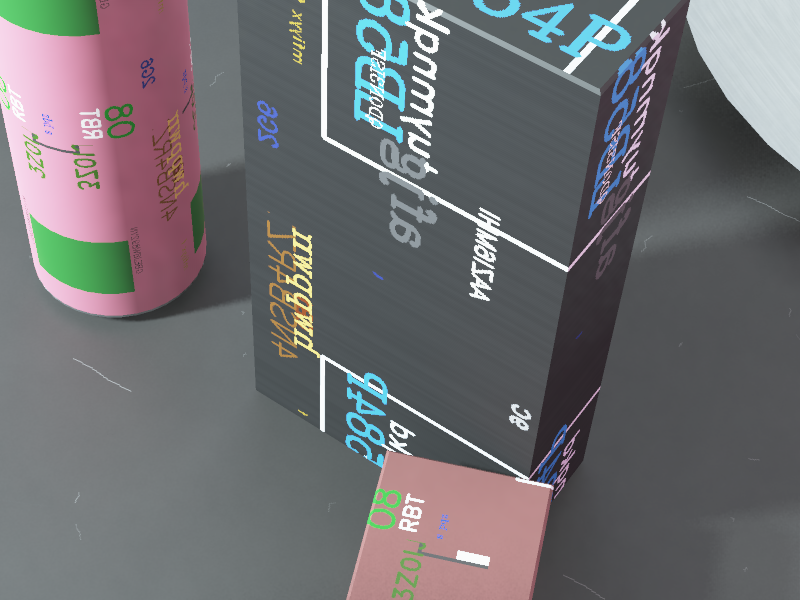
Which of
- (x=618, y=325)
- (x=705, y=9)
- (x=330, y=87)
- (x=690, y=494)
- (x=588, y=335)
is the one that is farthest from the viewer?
(x=705, y=9)

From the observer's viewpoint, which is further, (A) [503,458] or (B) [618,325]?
(B) [618,325]

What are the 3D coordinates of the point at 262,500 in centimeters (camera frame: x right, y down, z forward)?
(-3.9, 5.6, 46.3)

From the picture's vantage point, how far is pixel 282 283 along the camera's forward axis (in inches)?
17.21

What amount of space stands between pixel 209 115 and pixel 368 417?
14.8cm

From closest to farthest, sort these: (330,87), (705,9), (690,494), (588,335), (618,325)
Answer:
(330,87) → (588,335) → (690,494) → (618,325) → (705,9)

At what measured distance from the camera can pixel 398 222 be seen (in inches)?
15.25

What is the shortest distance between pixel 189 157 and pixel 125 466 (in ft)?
0.294

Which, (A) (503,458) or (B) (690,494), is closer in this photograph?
(A) (503,458)

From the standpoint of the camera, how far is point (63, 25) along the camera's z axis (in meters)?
0.405

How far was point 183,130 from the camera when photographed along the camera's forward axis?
456 mm

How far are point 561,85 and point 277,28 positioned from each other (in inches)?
2.95

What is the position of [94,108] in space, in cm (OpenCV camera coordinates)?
(-7.9, -5.0, 42.8)

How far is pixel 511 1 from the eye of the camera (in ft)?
1.097

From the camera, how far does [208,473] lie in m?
0.468

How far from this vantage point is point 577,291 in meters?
0.377

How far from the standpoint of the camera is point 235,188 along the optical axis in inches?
21.12

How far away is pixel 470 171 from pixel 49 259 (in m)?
0.173

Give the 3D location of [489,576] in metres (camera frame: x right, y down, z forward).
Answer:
(0.022, 0.068, 0.408)

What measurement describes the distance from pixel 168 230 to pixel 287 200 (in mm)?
78

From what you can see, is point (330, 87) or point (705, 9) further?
point (705, 9)

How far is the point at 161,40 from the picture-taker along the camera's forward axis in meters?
0.424

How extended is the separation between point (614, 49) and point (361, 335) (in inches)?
5.12
